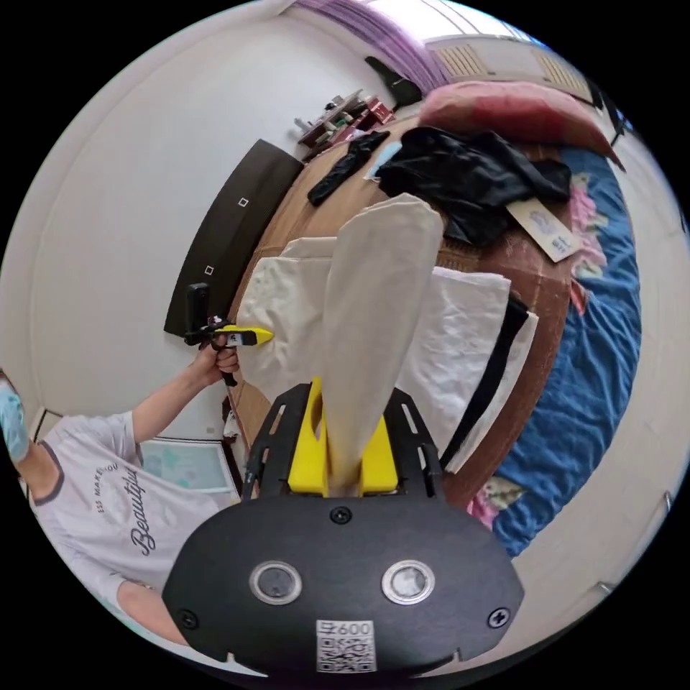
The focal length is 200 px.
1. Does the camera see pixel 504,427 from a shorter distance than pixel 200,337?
Yes
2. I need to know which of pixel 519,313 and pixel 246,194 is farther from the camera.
Pixel 246,194
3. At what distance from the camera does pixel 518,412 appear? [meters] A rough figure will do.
About 0.19 m
